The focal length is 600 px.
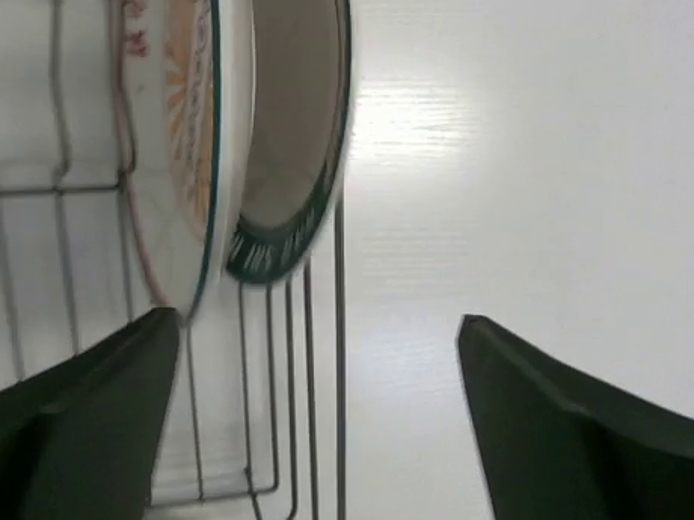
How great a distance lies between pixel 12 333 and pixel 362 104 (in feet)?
0.774

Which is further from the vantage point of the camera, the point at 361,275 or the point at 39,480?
the point at 361,275

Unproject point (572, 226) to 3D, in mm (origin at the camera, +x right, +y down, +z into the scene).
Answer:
(149, -22, 397)

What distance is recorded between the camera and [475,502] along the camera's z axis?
0.433 metres

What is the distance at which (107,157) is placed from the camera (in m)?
0.313

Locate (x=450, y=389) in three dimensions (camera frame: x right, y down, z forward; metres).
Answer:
(0.069, 0.087, 0.404)

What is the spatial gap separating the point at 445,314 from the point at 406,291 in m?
0.032

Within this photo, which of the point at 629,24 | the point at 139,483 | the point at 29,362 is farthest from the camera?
the point at 629,24

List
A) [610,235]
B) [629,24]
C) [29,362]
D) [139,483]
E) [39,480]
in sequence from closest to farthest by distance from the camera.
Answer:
[39,480] → [139,483] → [29,362] → [629,24] → [610,235]

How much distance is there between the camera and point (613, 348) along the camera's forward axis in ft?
1.410

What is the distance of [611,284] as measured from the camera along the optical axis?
1.365 feet

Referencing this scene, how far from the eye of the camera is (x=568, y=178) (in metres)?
0.387

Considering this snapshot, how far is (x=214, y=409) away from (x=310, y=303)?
8.8 cm

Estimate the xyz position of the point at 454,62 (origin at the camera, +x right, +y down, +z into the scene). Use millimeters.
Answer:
(64, -117, 349)

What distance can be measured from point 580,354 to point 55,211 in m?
0.352

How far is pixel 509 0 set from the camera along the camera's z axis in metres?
0.349

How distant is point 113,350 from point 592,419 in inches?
3.27

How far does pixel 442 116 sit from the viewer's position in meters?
0.356

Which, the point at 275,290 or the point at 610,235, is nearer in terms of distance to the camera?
the point at 275,290

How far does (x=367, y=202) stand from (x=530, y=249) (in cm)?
11.7

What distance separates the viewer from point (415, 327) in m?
0.386

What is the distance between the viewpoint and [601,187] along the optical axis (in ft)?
1.296
